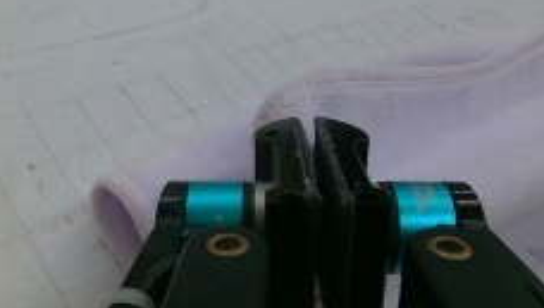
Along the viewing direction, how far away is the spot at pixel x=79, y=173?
0.179 meters.
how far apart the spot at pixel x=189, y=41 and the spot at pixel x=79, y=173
0.096 meters.
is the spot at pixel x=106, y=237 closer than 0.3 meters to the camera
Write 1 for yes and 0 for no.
1
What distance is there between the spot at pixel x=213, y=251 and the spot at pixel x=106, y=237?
0.103 meters.
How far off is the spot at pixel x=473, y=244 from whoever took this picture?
0.074 meters.
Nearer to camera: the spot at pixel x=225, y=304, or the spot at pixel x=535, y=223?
The spot at pixel x=225, y=304.
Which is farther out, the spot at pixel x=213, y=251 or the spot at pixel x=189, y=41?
The spot at pixel x=189, y=41.
